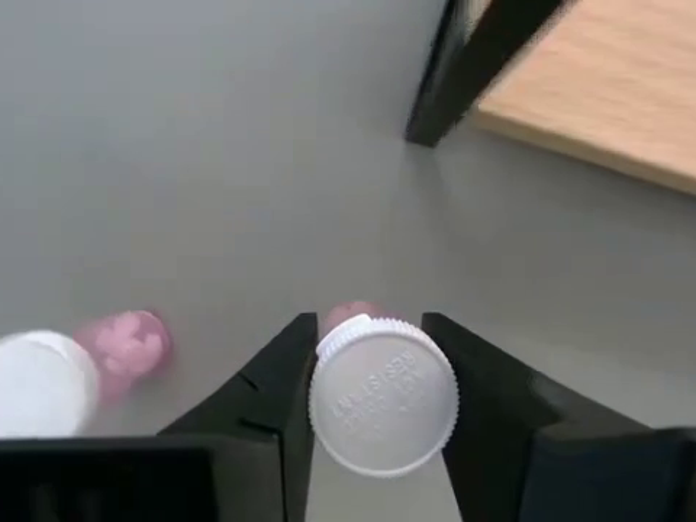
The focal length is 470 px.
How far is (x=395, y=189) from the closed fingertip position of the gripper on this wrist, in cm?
7.6

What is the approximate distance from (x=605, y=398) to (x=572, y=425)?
139mm

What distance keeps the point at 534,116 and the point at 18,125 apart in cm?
16.7

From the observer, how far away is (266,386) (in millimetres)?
72

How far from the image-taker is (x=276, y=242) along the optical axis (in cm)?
16.8

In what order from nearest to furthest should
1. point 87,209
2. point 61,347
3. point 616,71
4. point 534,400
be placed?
point 534,400 < point 61,347 < point 616,71 < point 87,209

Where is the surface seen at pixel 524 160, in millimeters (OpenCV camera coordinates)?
(64, -37, 173)

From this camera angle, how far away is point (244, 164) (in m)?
0.166

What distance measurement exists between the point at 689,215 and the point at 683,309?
0.035m

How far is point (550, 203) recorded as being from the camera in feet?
0.573

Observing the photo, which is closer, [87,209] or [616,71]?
[616,71]

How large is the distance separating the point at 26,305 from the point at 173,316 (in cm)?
5.1

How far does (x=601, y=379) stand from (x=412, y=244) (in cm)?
8.7

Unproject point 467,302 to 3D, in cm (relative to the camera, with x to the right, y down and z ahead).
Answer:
(4.3, 1.5, 17.3)

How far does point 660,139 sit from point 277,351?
11.4 cm

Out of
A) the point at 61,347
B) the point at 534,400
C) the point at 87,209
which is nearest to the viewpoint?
the point at 534,400

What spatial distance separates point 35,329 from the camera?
162 mm

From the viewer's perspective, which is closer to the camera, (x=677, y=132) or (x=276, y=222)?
(x=677, y=132)

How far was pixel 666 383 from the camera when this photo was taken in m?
0.180

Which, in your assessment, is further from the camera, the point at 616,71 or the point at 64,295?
the point at 64,295

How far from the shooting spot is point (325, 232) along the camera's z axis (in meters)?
0.169

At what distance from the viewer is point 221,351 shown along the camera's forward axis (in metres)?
0.167

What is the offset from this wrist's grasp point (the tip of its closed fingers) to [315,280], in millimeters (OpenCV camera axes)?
(-20, -11, 60)

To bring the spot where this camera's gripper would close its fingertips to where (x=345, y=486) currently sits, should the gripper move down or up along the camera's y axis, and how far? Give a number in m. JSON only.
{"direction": "down", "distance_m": 0.063}

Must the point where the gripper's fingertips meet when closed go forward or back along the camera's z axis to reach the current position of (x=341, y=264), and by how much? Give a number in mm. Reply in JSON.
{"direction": "forward", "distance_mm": 60}

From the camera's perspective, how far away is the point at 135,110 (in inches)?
6.40

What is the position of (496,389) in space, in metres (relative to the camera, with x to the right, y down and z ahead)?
(0.022, 0.019, 0.072)
